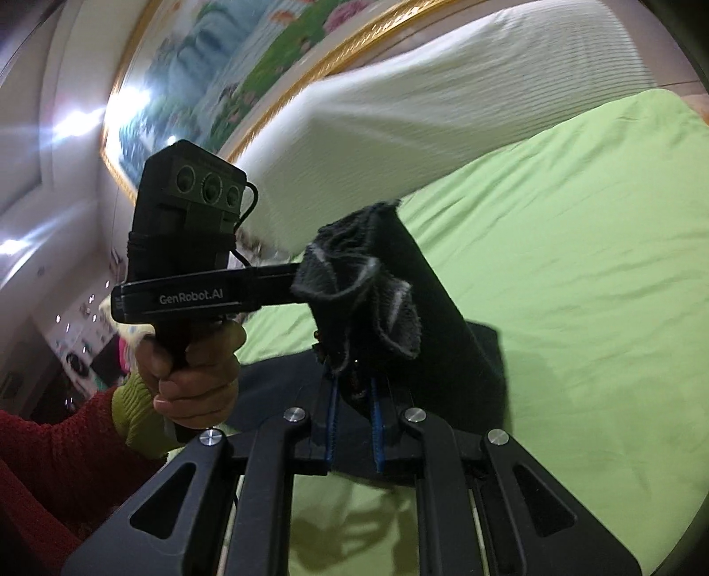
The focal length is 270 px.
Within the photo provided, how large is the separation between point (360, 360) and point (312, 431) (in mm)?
35

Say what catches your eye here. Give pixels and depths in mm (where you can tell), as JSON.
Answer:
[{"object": "red sleeve", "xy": [58, 448]}, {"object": "pants", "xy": [399, 306], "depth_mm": 97}]

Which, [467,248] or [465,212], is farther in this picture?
[465,212]

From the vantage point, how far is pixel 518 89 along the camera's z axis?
1.231 feet

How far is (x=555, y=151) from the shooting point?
30.7cm

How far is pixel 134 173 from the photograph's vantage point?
1257 millimetres

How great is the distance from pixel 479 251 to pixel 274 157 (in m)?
0.59

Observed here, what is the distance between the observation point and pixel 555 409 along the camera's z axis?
0.12m

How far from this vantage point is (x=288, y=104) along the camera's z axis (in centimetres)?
59.1

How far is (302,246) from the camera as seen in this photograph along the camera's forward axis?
81.4cm

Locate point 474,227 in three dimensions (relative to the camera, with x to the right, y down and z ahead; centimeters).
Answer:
(17.0, -9.0, 34.3)

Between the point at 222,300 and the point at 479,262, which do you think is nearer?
the point at 222,300

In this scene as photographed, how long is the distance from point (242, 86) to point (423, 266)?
1106 millimetres

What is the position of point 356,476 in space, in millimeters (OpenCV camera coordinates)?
(4, 150, 185)

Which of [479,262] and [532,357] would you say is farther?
[479,262]

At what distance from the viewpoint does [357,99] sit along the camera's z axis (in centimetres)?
51.0

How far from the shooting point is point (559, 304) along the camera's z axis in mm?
170
